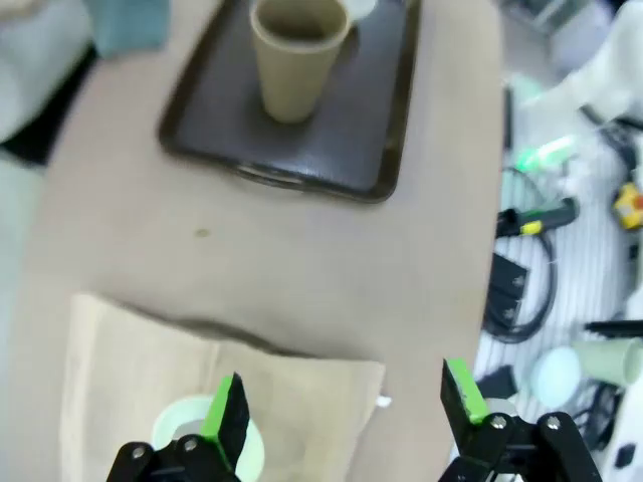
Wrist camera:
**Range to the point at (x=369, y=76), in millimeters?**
453 millimeters

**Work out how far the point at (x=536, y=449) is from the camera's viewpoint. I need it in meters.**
0.078 meters

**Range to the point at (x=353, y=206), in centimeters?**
42.5 centimeters

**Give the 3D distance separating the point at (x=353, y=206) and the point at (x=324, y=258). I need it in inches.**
2.8 inches

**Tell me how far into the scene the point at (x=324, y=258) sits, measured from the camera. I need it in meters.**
0.411 meters

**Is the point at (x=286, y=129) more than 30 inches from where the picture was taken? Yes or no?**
no

